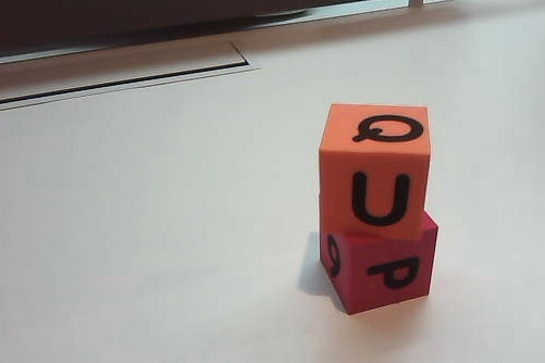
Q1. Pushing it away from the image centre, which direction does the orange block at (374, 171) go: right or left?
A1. Right

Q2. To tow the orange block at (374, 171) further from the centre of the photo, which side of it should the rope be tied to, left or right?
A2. Right

